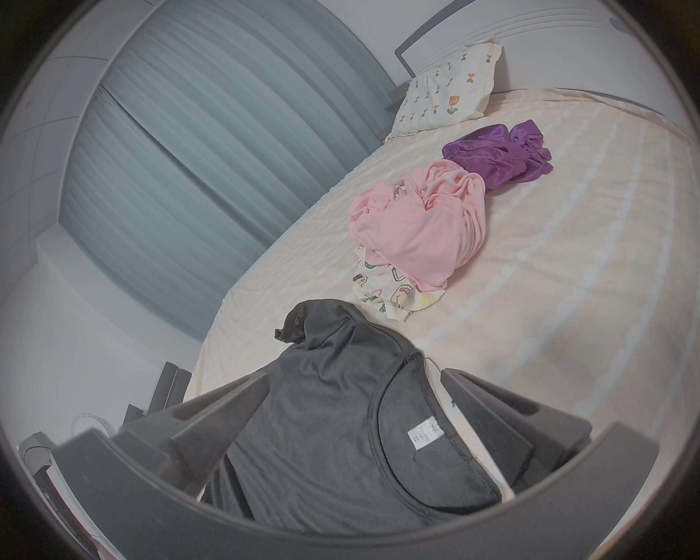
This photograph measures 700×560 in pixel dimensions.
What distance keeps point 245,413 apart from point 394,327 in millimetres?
205

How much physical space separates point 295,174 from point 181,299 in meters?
1.780

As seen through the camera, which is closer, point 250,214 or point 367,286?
point 367,286

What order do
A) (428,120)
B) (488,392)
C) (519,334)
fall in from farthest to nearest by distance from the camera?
(428,120), (519,334), (488,392)

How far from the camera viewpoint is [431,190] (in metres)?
0.221

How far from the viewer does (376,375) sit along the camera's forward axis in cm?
20.8

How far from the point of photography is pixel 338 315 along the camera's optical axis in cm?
31.4

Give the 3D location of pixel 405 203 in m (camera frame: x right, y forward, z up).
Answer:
(0.075, 0.238, 0.105)

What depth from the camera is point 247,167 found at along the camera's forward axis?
1158mm

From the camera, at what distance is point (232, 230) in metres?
1.395

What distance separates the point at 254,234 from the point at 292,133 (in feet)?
2.797

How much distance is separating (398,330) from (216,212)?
5.465 ft

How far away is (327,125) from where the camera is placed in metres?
1.108

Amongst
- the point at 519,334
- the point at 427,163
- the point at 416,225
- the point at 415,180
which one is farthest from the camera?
the point at 427,163

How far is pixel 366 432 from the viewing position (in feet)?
0.575

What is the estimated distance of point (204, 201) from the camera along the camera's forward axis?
1.206 metres

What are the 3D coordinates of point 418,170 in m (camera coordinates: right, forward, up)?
(0.110, 0.263, 0.174)

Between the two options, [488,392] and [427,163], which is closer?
[488,392]

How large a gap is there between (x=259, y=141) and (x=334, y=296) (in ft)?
4.526

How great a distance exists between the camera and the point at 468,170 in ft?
0.791

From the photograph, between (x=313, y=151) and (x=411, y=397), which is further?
(x=313, y=151)

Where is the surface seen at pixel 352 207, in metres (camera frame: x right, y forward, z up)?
(0.006, 0.334, 0.135)

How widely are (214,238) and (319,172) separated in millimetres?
1050
